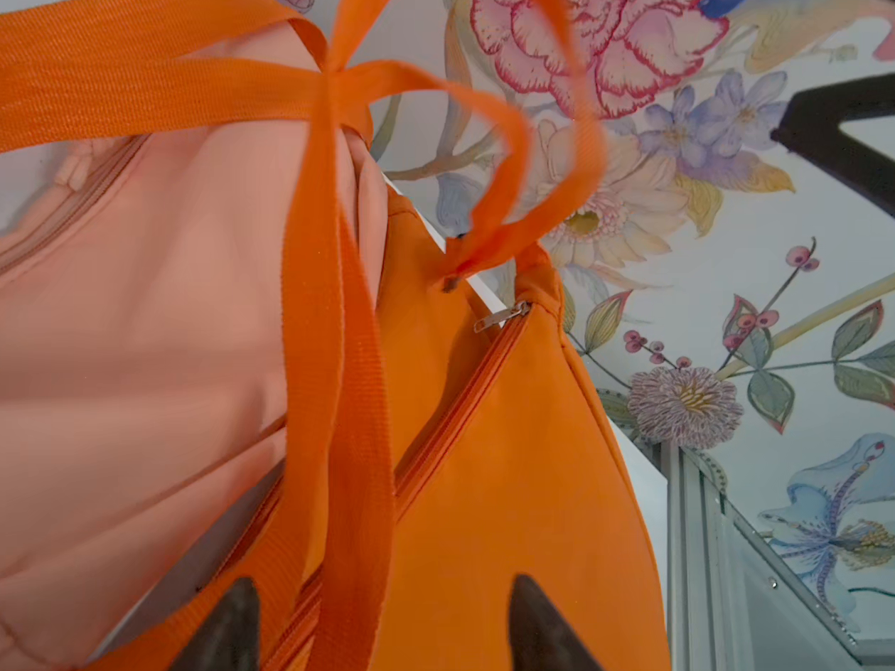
<question>Which way, and how far, should the hand shift sideways to be centered on the orange bag @ (451,438)? A rough figure will do.</question>
<answer>Right 0.03 m</answer>
<question>depth of the orange bag @ (451,438)
A rough figure will do.</question>
<answer>Roughly 0.22 m</answer>
